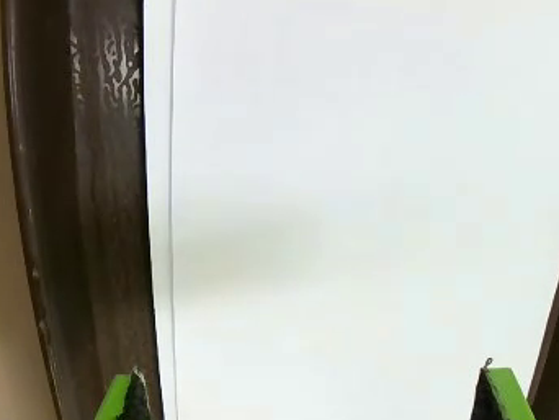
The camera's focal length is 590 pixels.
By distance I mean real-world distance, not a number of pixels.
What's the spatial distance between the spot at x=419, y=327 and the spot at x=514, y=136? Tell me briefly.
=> Somewhere around 96 mm.
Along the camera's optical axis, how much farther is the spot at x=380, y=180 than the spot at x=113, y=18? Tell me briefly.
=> Just about 60 mm.
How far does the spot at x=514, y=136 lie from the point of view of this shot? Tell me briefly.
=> Depth: 247 mm.
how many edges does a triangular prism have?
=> A triangular prism has nine edges.
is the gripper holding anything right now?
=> No, nothing between the fingers
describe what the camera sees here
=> A plain white flat surface fills most of the view, with dark brown wood-like edging on the left and a bit on the right, and green-tipped gripper fingers at the bottom corners.
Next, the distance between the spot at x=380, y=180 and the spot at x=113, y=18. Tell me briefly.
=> Looks like 113 mm.
